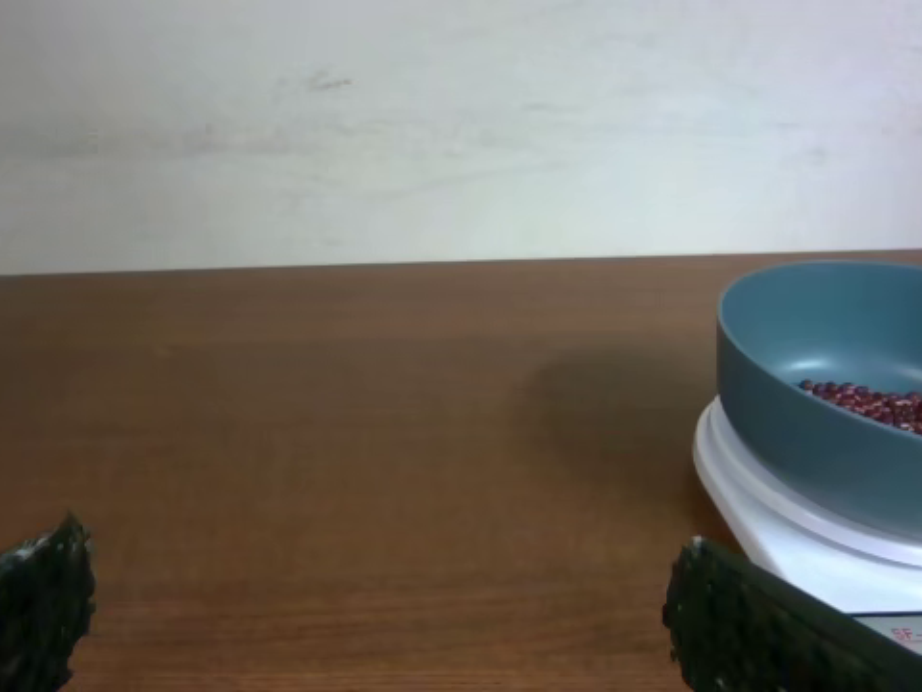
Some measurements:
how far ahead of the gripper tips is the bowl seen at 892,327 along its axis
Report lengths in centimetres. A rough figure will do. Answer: 24 cm in the pointing direction.
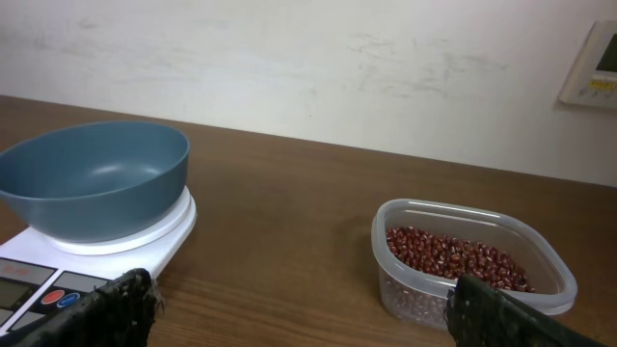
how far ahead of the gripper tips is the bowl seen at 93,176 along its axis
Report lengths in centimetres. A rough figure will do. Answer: 26 cm in the pointing direction.
